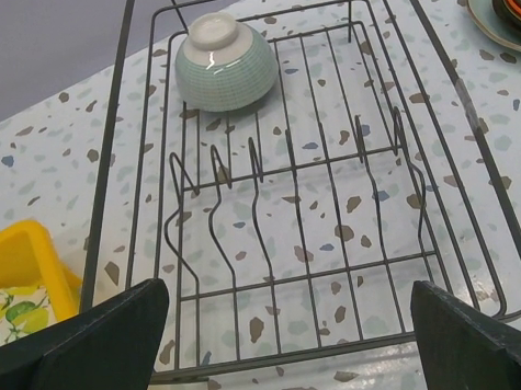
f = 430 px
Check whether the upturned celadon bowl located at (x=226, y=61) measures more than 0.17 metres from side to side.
No
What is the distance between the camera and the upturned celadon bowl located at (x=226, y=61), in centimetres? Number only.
41.2
